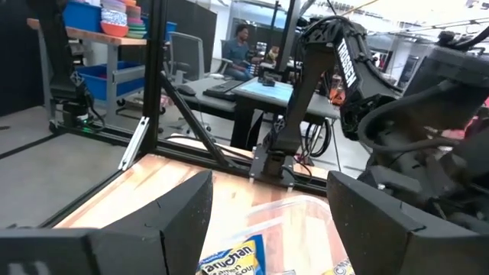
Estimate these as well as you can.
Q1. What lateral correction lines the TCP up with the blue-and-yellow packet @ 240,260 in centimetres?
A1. Roughly 1.9 cm left.

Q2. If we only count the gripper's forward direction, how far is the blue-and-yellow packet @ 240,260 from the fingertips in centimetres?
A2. Still 12.3 cm.

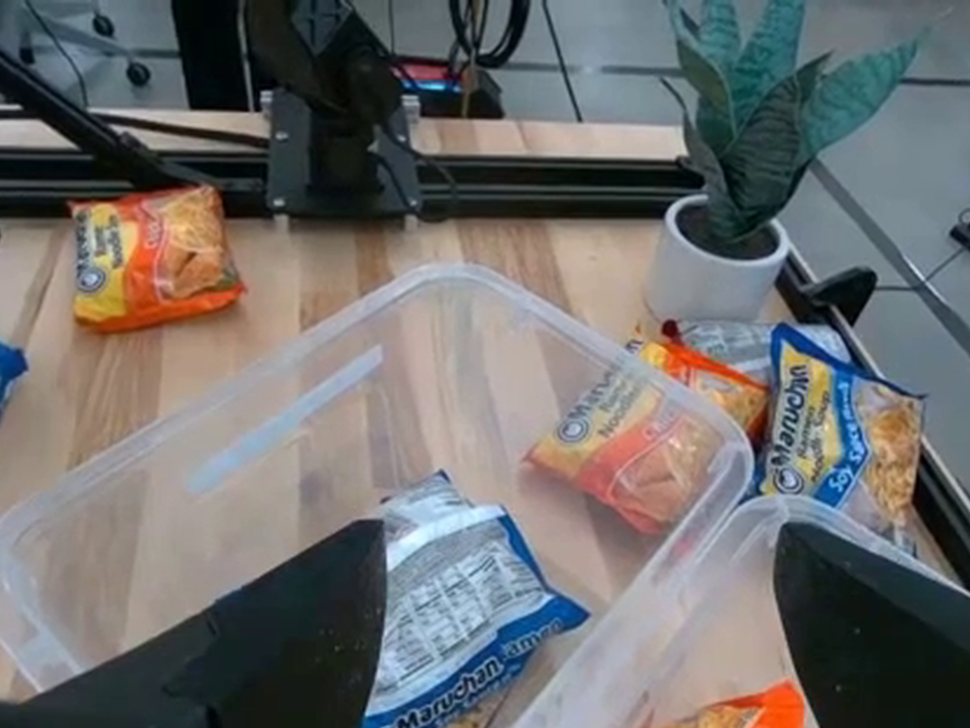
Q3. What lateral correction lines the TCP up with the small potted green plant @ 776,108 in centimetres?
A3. Roughly 15.3 cm right.

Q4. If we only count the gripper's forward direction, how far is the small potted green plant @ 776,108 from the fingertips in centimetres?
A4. Still 41.6 cm.

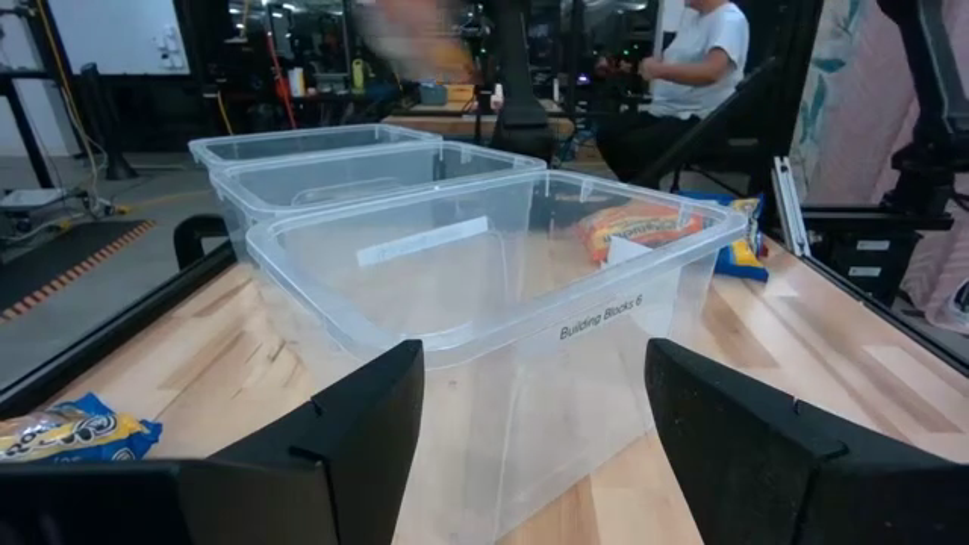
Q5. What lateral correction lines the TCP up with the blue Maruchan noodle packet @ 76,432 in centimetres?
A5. Roughly 25.0 cm left.

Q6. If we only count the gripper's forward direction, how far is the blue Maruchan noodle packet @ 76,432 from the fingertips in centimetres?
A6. Still 13.5 cm.

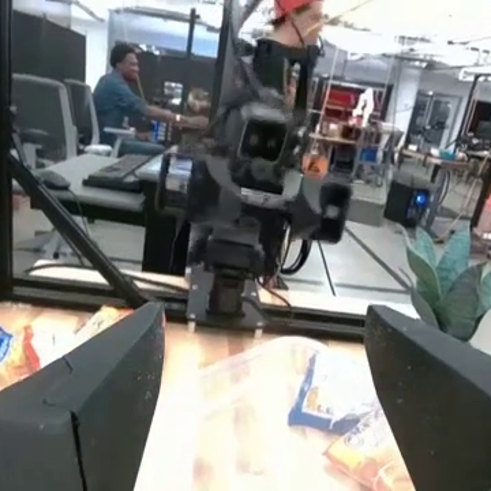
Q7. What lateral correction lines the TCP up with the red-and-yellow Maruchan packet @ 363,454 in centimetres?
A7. Roughly 13.2 cm right.

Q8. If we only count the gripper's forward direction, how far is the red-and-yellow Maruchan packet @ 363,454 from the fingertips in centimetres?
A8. Still 25.6 cm.

